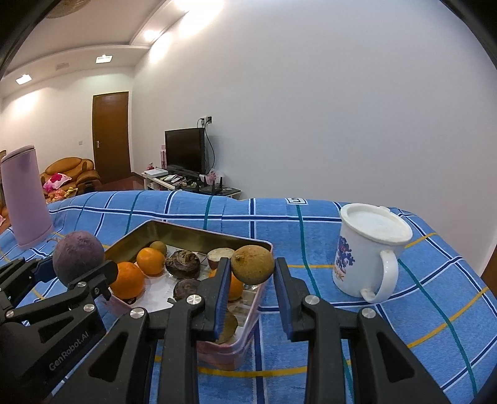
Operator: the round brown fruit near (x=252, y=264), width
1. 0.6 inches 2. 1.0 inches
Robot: 2. 1.0 inches
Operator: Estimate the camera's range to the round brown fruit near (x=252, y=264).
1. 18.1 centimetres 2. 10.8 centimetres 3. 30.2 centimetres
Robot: 2. 10.8 centimetres
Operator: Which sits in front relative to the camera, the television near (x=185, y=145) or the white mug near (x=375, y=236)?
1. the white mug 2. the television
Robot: 1. the white mug
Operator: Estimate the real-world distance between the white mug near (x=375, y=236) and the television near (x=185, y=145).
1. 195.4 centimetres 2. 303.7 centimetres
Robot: 1. 195.4 centimetres
